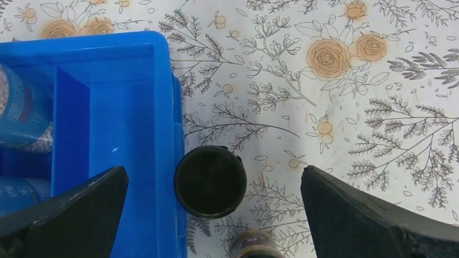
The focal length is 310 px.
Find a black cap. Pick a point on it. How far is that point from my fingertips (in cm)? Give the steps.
Where the fingertips would meet: pixel (212, 172), depth ≈ 14.9 cm
Black cap: pixel (210, 182), depth ≈ 17.1 cm
Ahead = object depth − fingertip depth = 17.1 − 14.9 = 2.2 cm
Right of the fingertips ≈ -0.1 cm
Down from the fingertips ≈ 0.8 cm
Straight-line distance = √(ahead² + right² + down²) = √(2.2² + (-0.1)² + 0.8²) = 2.3 cm
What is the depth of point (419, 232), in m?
0.069
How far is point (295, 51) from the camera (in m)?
0.291
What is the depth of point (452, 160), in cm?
26.6
